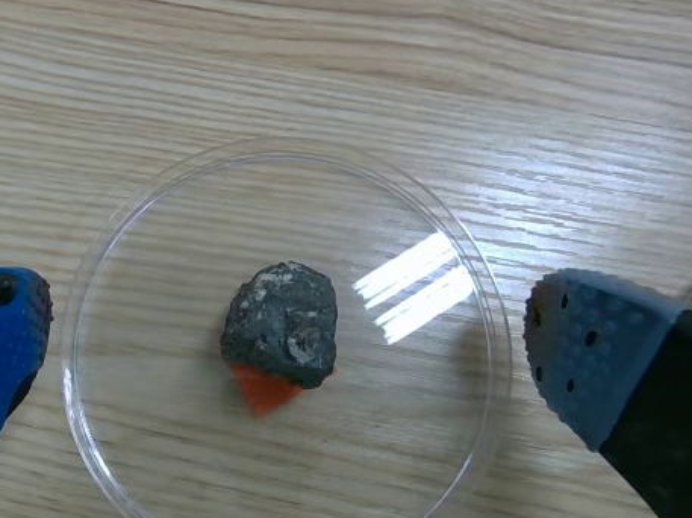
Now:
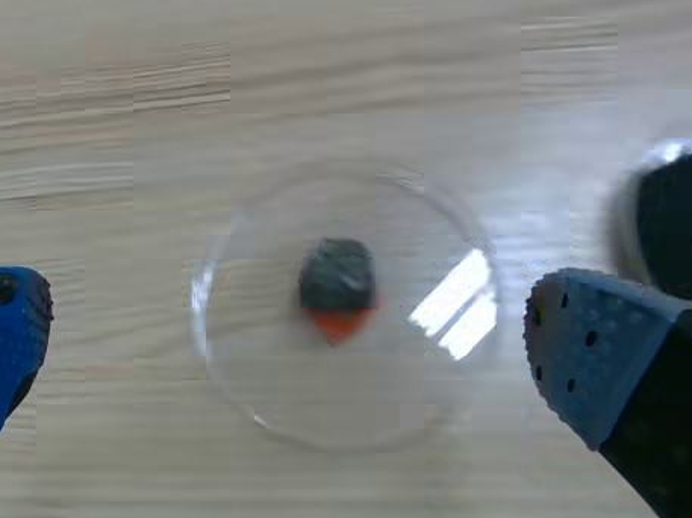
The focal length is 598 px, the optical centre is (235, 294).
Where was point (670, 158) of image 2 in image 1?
out of view
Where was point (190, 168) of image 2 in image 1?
[119, 96]
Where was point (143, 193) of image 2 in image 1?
[44, 115]
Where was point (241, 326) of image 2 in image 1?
[134, 349]
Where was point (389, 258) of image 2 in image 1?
[363, 302]
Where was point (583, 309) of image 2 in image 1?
on the gripper
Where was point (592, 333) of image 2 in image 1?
on the gripper
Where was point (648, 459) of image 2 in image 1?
on the gripper
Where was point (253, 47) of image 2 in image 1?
out of view
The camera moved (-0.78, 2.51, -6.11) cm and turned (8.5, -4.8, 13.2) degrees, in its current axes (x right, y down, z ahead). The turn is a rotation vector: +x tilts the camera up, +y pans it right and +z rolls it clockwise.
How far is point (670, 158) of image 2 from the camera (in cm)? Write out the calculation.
In image 1: out of view, so can't triangulate
Depth by eye ≈ 18.7 cm
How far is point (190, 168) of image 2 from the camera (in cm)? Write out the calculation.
In image 1: (119, 96)
Lens distortion: small
With the camera's turn undone = (119, 96) rotated by (-8.5, 4.8, -13.2) degrees = (143, 216)
Shift in y = 216 - 168 = 48 px
Pixels from centre = 216 - 294 = -78 px
Depth = (focal length · move down - pixels from centre · move ahead) / shift = (598 · 2.51 - (-78) · (-6.11)) / 48 = (1500.98 - 476.58) / 48 = 1024.4 / 48 = 21.3 cm
